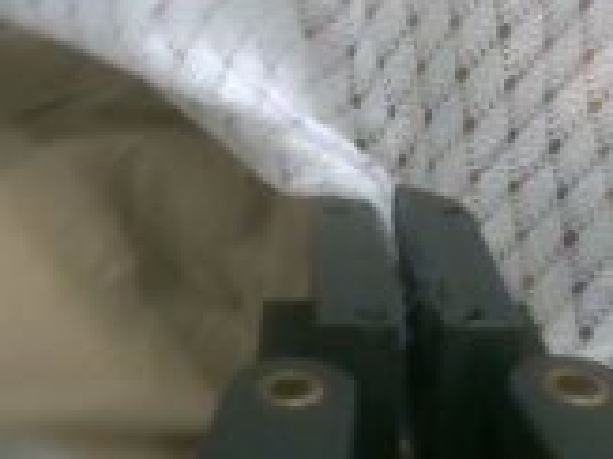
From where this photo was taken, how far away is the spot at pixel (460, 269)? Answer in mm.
86 millimetres or so.
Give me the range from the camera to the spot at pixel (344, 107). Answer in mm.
Looks like 118 millimetres.
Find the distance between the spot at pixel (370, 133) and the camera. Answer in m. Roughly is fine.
0.12 metres or so.
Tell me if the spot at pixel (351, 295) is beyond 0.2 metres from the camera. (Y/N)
N
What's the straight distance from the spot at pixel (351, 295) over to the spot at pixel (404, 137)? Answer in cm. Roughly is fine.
That's roughly 5 centimetres.
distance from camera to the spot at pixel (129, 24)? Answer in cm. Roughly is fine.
Looks like 10 centimetres.
